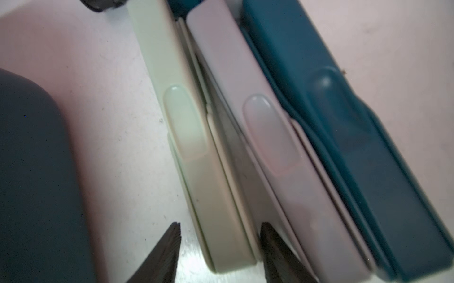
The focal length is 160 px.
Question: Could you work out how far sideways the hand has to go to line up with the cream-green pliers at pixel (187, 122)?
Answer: It's 1.7 centimeters left.

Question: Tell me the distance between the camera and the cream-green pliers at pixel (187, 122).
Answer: Approximately 7.6 centimeters.

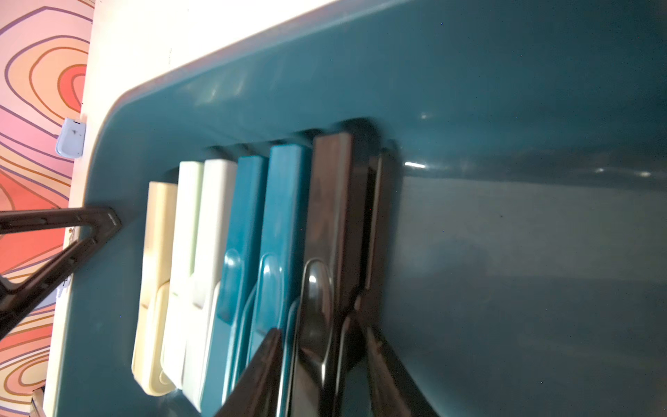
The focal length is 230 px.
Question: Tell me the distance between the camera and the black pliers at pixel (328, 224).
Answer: Approximately 9.4 centimeters.

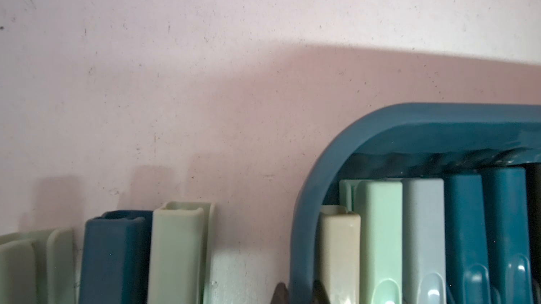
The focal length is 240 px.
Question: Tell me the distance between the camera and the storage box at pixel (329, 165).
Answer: Approximately 8.8 centimeters.

